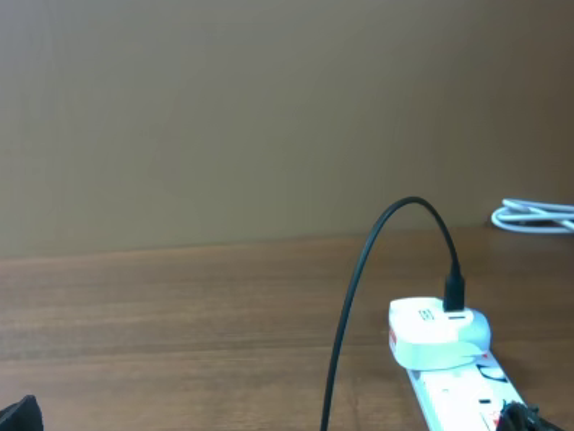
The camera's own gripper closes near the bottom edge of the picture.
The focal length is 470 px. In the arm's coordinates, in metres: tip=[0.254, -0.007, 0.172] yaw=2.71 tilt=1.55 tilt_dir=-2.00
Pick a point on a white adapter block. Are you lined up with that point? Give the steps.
White adapter block: at (434, 329)
Where the gripper would land if lowered vertically: below the picture
Gap right in the picture ≈ 0.108 m
Gap up in the picture ≈ 0.207 m
Picture right, in the arm's axes = (cos(yaw), sin(yaw)) = (cos(2.71), sin(2.71)) = (-0.908, 0.418)
Picture up, in the arm's axes = (-sin(yaw), cos(yaw)) = (-0.418, -0.908)
Move = gap right × picture right + gap up × picture up = 0.108 × (-0.908, 0.418) + 0.207 × (-0.418, -0.908) = (-0.185, -0.143) m
Goal = tip + move = (0.254, -0.007) + (-0.185, -0.143) = (0.069, -0.150) m
Length of the move = √((-0.185)² + (-0.143)²) = 0.234 m
Lined up (within 0.02 m)? 0.234 ≥ 0.02, so no
